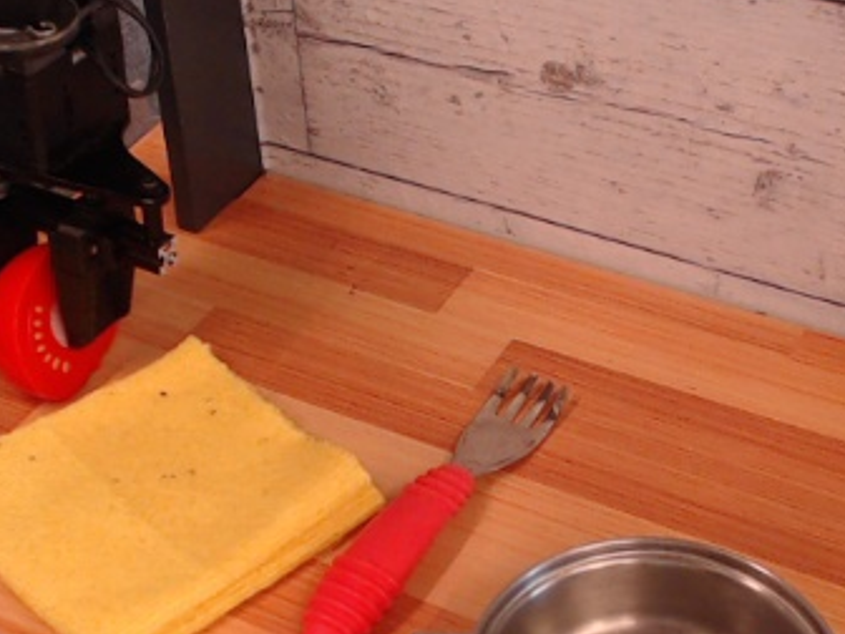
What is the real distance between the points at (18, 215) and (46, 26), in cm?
7.5
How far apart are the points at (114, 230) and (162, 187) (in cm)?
2.5
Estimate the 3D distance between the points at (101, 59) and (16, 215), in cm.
6.1
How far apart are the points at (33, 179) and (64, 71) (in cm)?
3.5
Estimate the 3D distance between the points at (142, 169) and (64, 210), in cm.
3.3
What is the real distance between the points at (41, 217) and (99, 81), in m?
0.049
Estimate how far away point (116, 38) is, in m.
0.490
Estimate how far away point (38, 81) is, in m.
0.463
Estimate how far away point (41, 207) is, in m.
0.500
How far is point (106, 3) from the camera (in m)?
0.479
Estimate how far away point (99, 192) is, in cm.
47.9
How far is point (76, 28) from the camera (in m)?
0.464
